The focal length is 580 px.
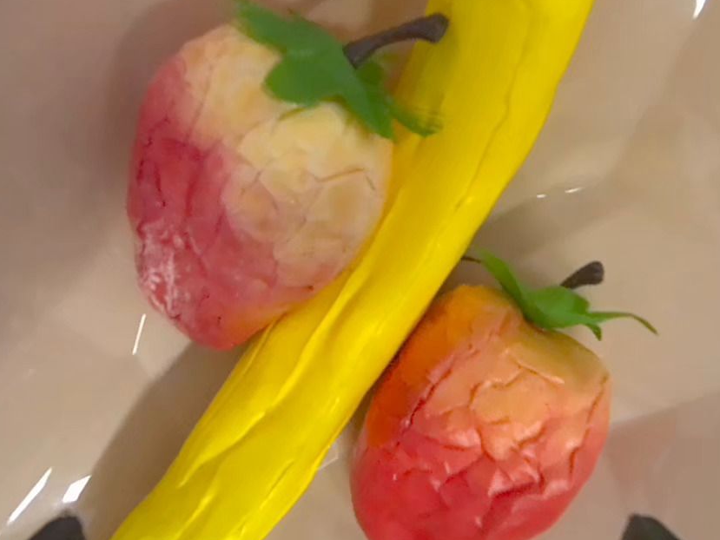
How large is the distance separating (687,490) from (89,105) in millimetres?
173

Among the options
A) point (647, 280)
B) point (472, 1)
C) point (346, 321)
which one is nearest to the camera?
point (472, 1)

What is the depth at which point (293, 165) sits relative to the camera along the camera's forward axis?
0.099m

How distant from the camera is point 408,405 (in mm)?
137

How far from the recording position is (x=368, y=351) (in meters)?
0.137

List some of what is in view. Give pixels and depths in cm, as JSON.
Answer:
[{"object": "banana", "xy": [410, 221], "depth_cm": 12.8}]

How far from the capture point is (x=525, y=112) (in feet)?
0.366

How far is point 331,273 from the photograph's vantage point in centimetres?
11.3

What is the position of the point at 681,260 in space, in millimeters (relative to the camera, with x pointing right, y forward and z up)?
(82, 151, 3)

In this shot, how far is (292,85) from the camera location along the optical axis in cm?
9.9

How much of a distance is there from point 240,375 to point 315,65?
7.2cm

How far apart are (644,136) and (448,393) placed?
0.076 meters

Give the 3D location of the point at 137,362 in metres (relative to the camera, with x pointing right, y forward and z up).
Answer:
(-0.058, 0.153, -0.022)

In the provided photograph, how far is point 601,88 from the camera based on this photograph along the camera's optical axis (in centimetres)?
13.8

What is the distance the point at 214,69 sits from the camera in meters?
0.100

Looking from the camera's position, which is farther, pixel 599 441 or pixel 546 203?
pixel 546 203

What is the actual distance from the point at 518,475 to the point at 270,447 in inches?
2.18

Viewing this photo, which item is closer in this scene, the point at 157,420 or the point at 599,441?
the point at 599,441
